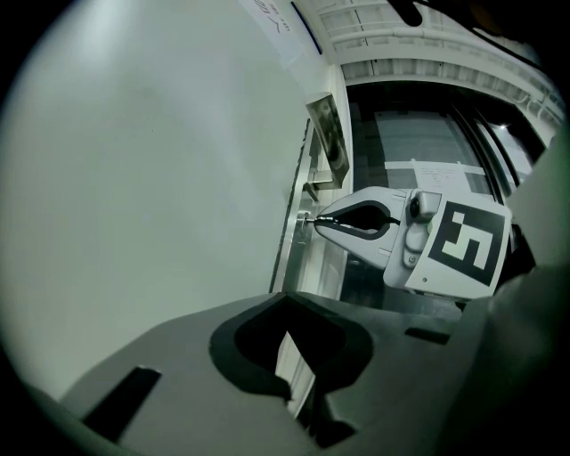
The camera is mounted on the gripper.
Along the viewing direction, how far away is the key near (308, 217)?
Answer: 20.1 cm
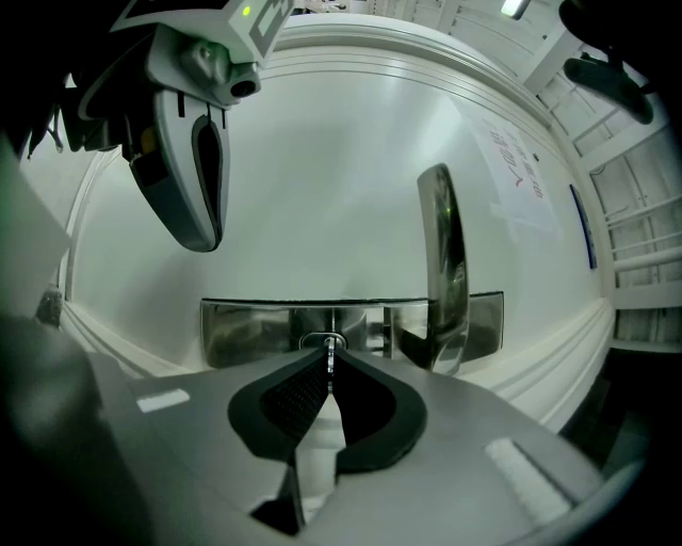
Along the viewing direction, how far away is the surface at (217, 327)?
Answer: 12.7 cm
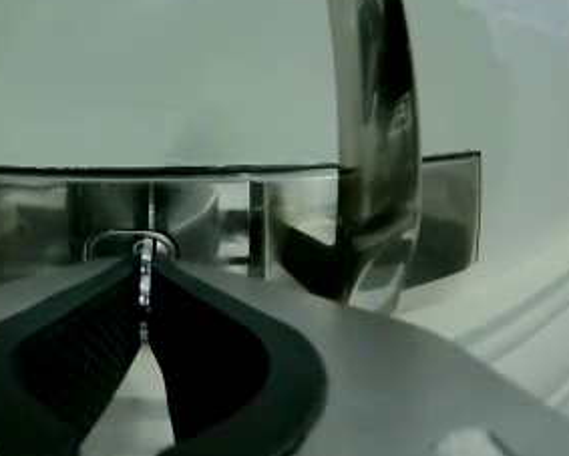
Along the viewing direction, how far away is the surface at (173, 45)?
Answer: 11.8 cm
